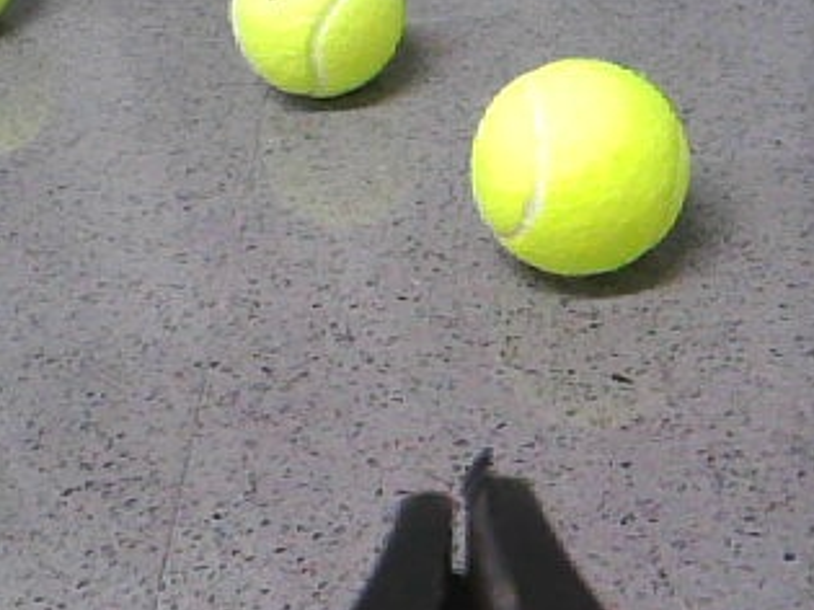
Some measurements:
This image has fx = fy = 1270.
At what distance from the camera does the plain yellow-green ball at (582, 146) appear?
367 mm
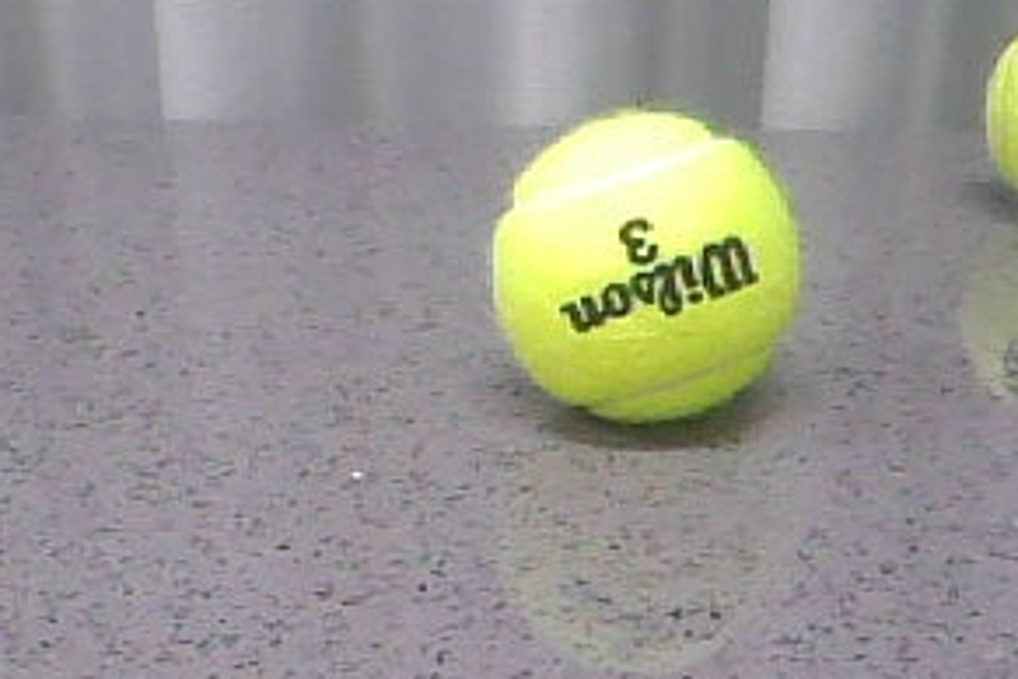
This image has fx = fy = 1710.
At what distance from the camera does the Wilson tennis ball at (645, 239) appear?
351 mm
